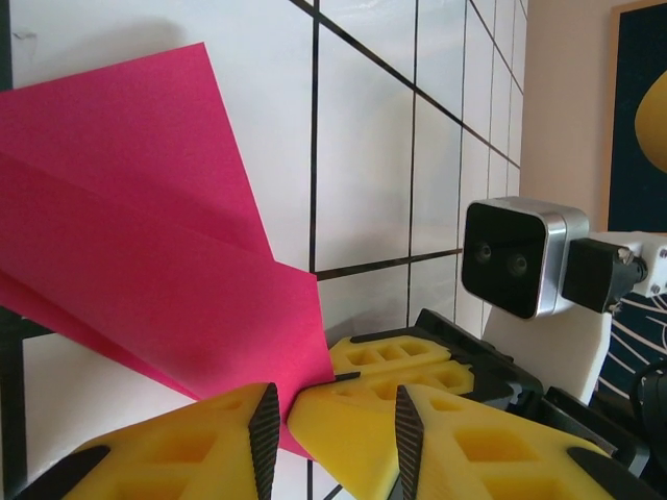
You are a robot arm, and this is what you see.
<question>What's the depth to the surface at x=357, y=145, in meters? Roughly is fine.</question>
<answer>0.19 m</answer>
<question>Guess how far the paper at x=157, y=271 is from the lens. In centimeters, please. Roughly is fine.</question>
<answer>9 cm</answer>
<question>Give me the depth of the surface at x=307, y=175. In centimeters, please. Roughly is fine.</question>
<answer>16 cm</answer>
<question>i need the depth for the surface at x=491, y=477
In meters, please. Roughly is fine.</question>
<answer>0.06 m</answer>
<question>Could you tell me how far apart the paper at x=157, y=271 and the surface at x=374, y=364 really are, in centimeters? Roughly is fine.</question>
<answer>9 cm</answer>
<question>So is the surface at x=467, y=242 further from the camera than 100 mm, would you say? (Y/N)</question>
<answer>Y</answer>
